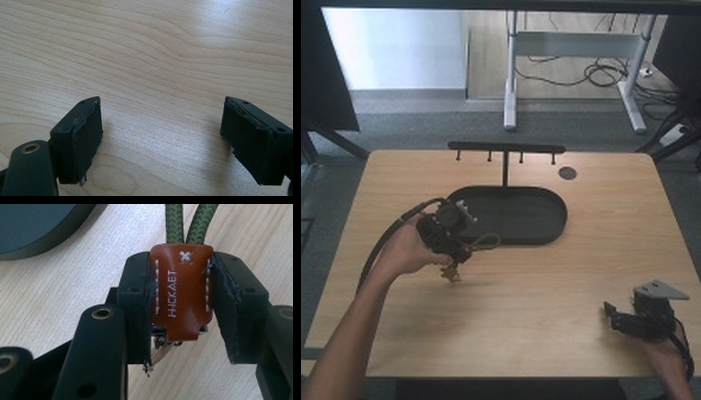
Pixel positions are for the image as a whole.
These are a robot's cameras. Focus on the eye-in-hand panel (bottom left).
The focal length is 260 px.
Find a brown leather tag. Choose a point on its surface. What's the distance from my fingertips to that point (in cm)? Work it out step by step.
Where the fingertips would meet: pixel (176, 267), depth ≈ 10.8 cm
Brown leather tag: pixel (182, 292), depth ≈ 9.6 cm
Forward = object depth - fingertip depth = 9.6 - 10.8 = -1.2 cm
Right of the fingertips ≈ 0.2 cm
Down from the fingertips ≈ 1.0 cm
Distance = √(forward² + right² + down²) = √((-1.2)² + 0.2² + 1.0²) = 1.6 cm
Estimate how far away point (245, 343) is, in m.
0.081
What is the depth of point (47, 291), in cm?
19.8
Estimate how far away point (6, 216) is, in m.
0.200
